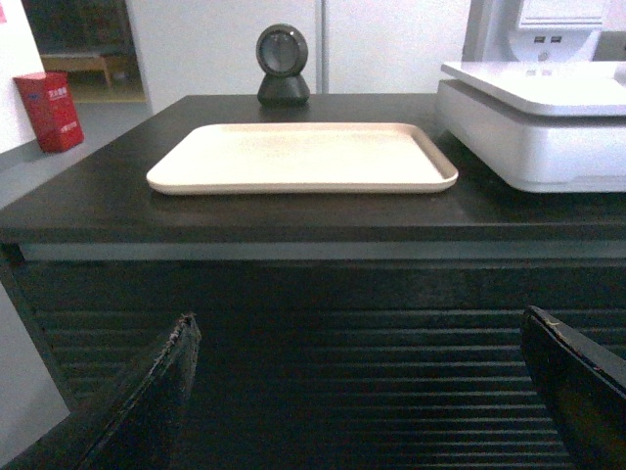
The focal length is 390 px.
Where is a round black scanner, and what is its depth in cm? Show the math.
Location: (282, 64)
Endpoints: (259, 65), (305, 63)
Size in pixels = √((305 − 259)² + (65 − 63)²) = 46 px
Real size ≈ 8.6 cm
Distance from the camera = focal length × real size / size in pixels = 390 × 8.6 / 46 = 72.9 cm
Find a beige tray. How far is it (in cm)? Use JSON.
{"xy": [304, 158], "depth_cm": 46.3}
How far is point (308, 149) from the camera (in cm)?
49.3
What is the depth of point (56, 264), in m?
0.351
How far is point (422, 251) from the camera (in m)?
0.340
